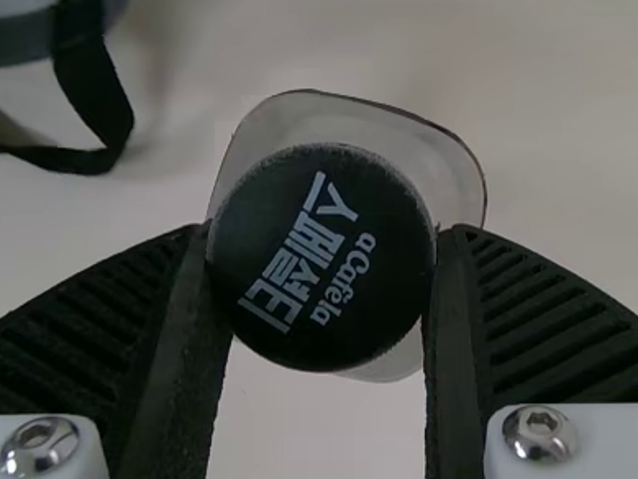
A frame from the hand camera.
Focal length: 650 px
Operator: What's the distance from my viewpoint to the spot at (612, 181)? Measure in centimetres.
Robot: 31.7
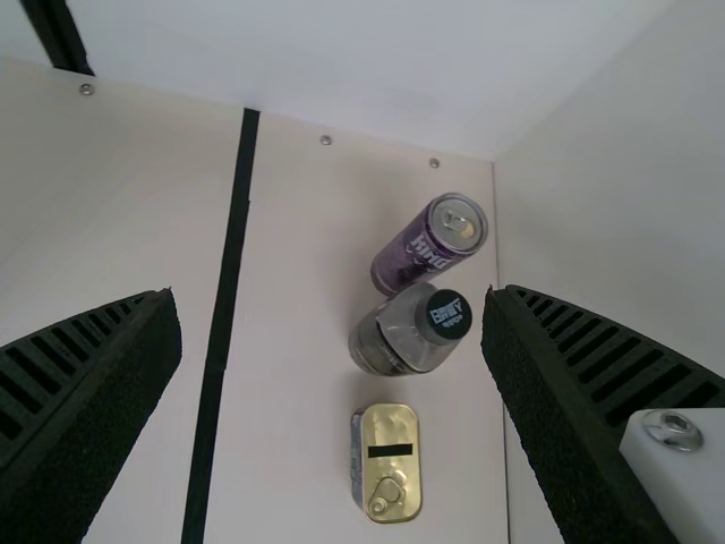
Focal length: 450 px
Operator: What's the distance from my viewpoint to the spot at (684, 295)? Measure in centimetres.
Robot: 32.4
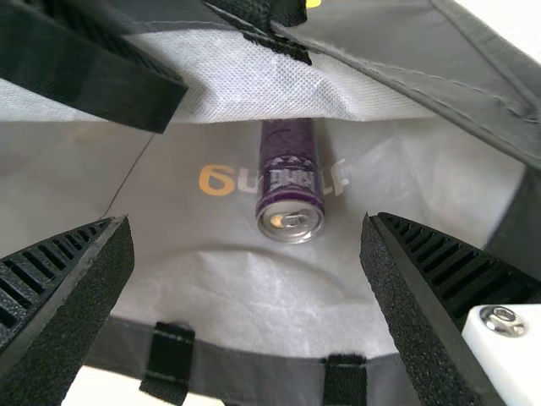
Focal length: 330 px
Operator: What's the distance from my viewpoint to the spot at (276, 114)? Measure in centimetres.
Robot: 13.9
